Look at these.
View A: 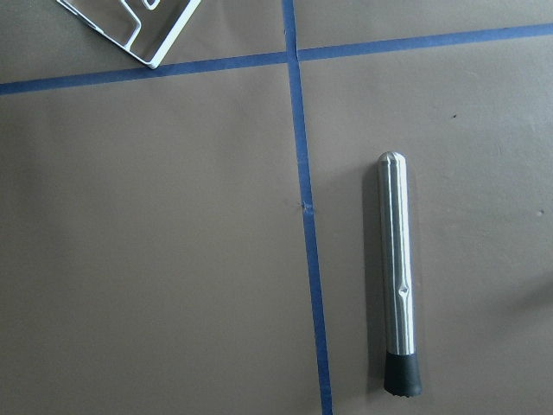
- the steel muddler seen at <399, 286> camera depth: 13.5 in
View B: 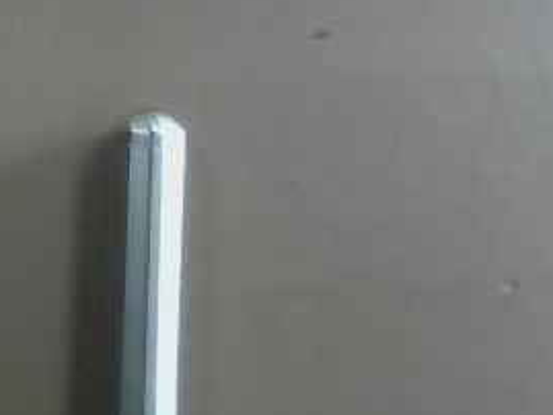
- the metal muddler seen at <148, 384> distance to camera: 12.4 in
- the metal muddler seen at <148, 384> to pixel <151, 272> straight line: 1.5 in
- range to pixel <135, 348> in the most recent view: 12.4 in
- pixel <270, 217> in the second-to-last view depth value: 14.2 in
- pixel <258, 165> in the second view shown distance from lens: 13.2 in
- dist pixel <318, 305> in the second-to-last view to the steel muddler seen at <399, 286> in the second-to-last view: 2.9 in
